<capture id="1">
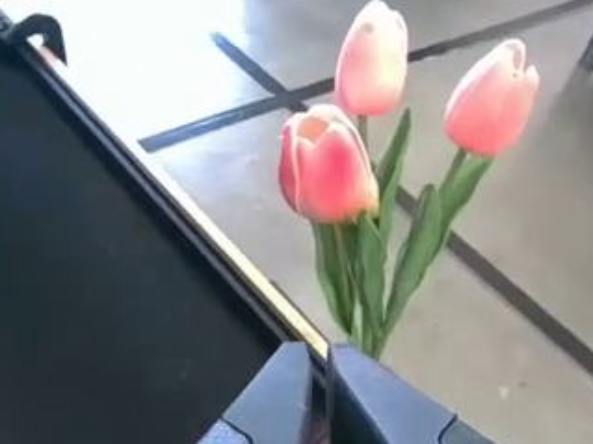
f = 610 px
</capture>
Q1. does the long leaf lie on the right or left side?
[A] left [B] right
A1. B

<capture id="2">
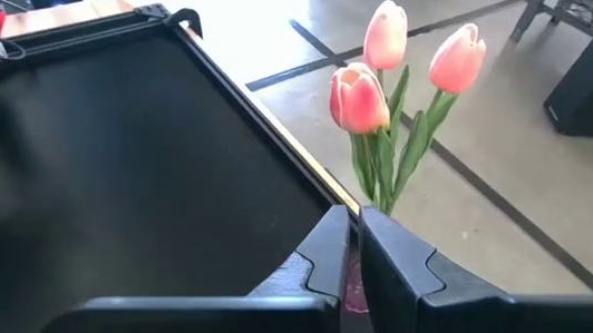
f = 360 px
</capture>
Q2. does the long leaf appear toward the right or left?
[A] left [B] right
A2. B

